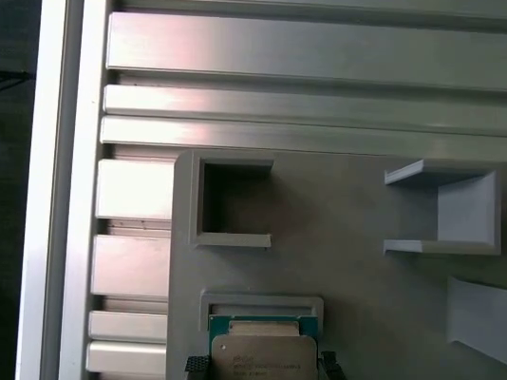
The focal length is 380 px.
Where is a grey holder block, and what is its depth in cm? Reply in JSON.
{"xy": [452, 196], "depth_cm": 17.8}
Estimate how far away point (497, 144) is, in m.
0.198
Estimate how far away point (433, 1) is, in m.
0.201
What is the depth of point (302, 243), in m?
0.190
